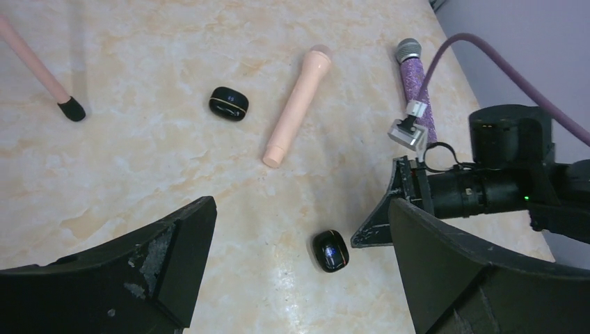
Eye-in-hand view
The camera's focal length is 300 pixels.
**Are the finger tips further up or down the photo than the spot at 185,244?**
up

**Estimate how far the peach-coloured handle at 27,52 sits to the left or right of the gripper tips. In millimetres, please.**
left by 265

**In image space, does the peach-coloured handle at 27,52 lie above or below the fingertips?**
above

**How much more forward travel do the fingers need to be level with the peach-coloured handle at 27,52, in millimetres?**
189

